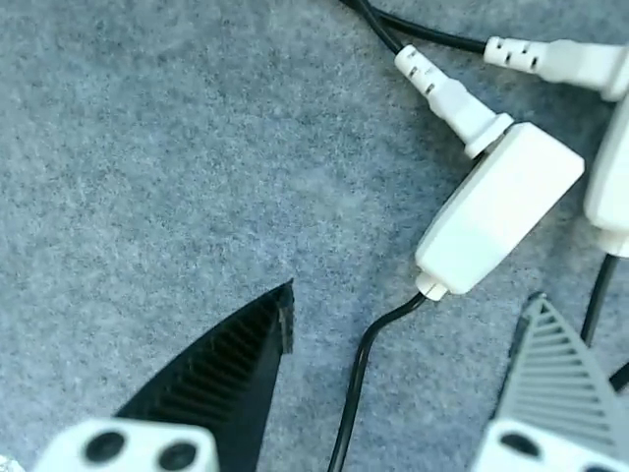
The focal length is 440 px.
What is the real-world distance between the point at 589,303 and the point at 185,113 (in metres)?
0.17

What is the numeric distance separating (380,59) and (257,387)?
0.12 metres

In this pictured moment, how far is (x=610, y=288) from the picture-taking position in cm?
15.7

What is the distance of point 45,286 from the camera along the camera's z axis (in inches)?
8.16

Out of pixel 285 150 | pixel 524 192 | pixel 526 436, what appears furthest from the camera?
pixel 285 150

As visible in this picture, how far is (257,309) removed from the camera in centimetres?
12.1

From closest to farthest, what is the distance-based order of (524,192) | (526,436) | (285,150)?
(526,436) < (524,192) < (285,150)

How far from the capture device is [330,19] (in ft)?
0.54

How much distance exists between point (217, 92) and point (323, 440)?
15.0 centimetres

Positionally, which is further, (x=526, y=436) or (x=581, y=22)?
(x=581, y=22)

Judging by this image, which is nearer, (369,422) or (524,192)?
(524,192)

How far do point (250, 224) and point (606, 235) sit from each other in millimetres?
124

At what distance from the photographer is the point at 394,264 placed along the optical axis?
0.564ft

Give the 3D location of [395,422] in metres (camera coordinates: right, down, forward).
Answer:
(0.034, 0.074, 0.181)

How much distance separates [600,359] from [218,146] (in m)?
0.17

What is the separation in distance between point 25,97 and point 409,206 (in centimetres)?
17.2

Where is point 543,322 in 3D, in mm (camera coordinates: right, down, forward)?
(57, 20, 109)

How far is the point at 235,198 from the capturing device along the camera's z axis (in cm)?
18.2

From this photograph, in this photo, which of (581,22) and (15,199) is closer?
(581,22)

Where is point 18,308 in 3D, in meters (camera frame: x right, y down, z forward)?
(-0.140, 0.033, 0.212)

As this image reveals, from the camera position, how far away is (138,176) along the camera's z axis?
0.19m

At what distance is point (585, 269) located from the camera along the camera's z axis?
0.16m

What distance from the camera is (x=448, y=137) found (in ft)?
0.53
